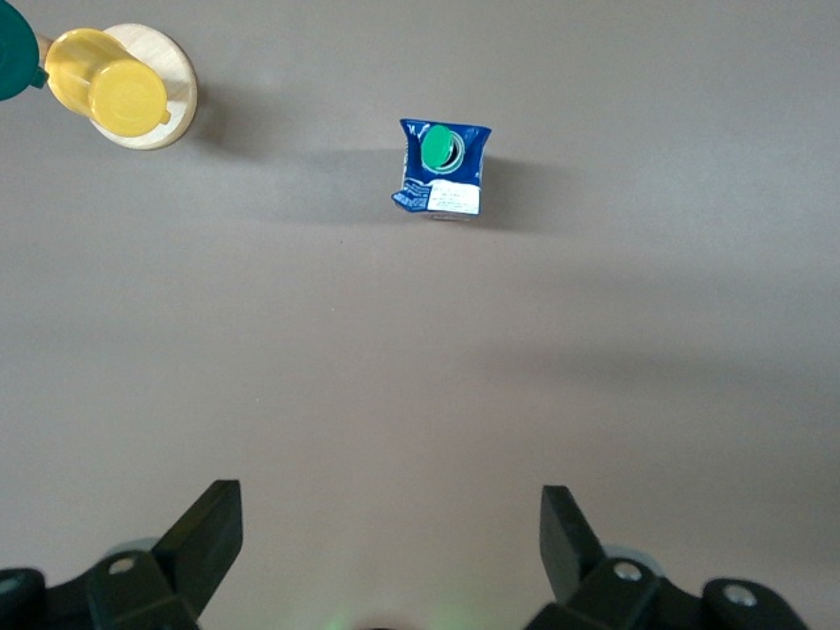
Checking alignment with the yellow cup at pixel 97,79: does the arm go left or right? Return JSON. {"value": "left"}
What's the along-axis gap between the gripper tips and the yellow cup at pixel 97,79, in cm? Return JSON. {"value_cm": 27.3}
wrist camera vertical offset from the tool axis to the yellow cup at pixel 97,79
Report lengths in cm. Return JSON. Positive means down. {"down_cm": -23.8}
